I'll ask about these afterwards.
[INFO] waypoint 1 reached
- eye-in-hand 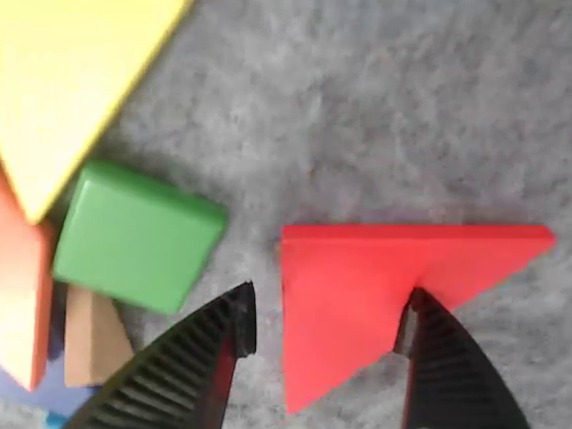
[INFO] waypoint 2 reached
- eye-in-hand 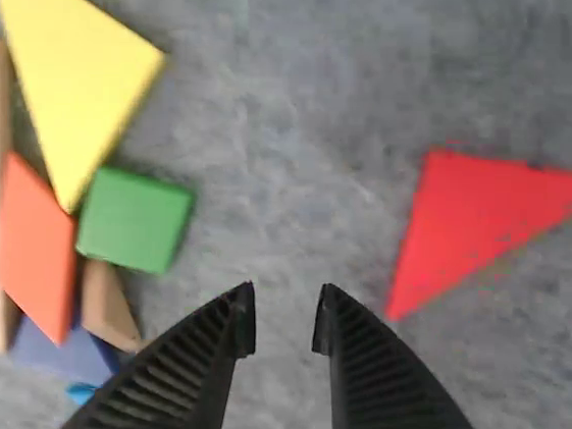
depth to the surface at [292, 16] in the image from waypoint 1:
95 mm.
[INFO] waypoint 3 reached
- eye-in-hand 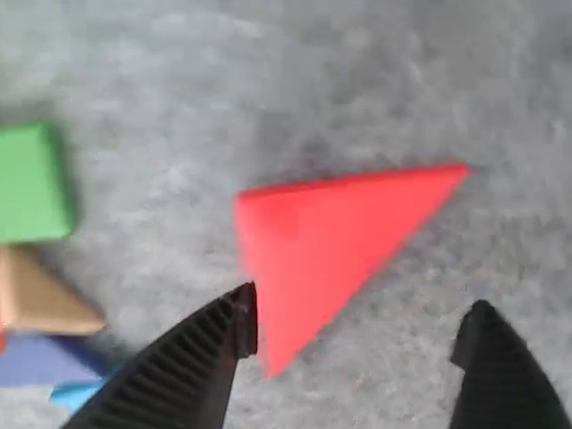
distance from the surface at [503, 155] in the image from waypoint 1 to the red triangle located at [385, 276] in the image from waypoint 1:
40 mm.
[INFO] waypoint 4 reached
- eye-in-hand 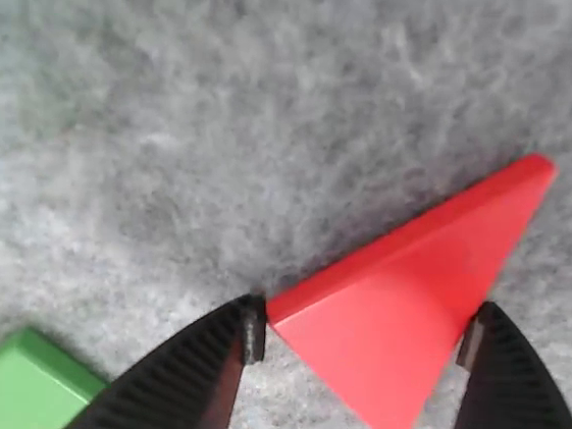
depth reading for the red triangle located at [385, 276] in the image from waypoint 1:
119 mm.
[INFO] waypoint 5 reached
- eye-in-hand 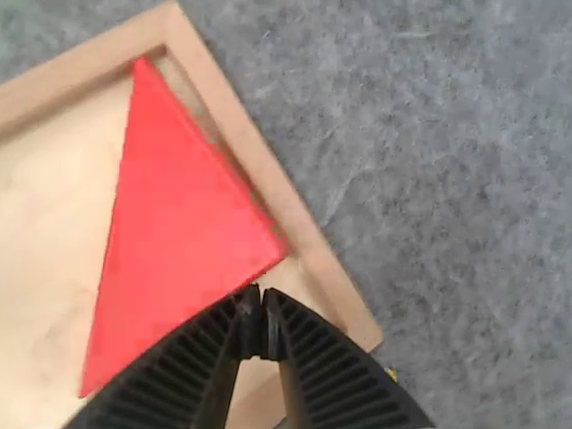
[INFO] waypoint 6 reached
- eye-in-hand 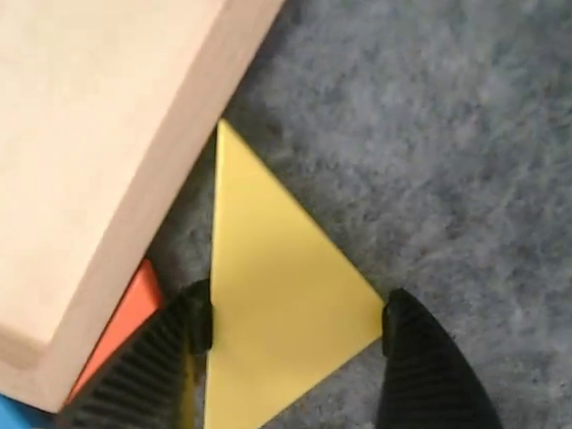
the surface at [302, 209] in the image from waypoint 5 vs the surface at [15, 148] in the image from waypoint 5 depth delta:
24 mm.
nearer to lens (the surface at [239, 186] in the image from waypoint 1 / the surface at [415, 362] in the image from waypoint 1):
The surface at [415, 362] in the image from waypoint 1.
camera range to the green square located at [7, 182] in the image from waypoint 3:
137 mm.
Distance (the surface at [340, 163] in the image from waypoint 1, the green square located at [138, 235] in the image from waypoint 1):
52 mm.
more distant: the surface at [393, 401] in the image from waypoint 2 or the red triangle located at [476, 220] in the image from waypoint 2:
The red triangle located at [476, 220] in the image from waypoint 2.
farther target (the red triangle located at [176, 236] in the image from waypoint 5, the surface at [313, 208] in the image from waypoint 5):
The surface at [313, 208] in the image from waypoint 5.
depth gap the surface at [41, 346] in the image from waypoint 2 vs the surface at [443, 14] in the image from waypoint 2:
26 mm.
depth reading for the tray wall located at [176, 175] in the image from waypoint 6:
110 mm.
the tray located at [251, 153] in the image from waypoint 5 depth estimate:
152 mm.
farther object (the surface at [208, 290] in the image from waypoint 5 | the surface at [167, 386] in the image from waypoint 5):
The surface at [208, 290] in the image from waypoint 5.
